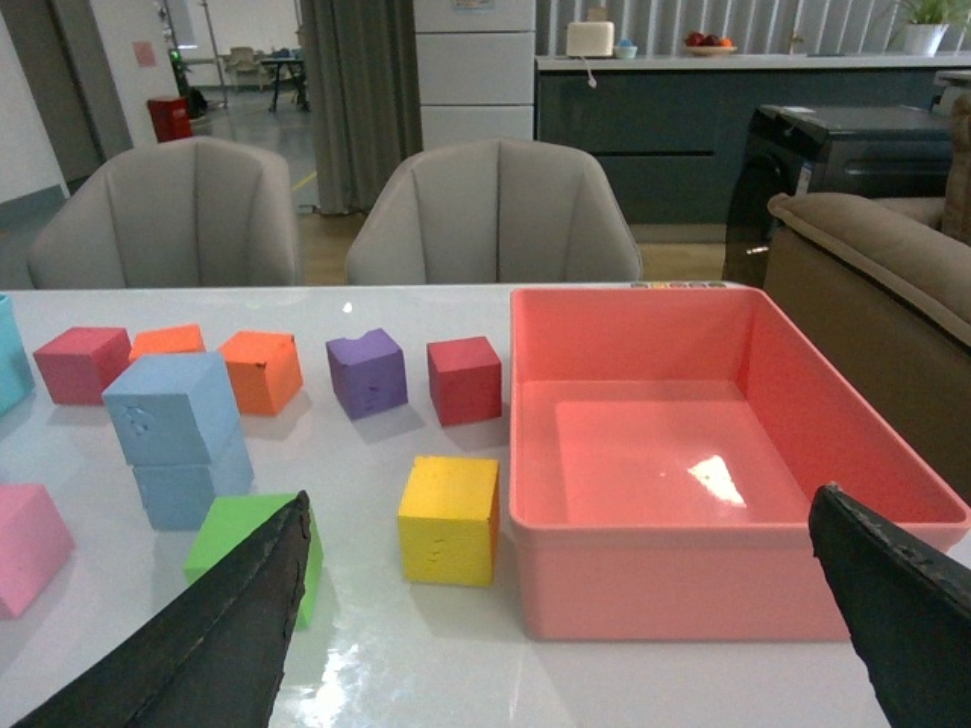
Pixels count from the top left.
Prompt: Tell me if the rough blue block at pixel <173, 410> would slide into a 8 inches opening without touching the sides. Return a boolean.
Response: true

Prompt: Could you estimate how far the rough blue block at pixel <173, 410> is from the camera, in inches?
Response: 15.9 inches

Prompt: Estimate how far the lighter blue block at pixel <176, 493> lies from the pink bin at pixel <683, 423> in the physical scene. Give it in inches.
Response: 17.0 inches

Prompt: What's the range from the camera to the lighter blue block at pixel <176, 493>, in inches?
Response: 17.3 inches

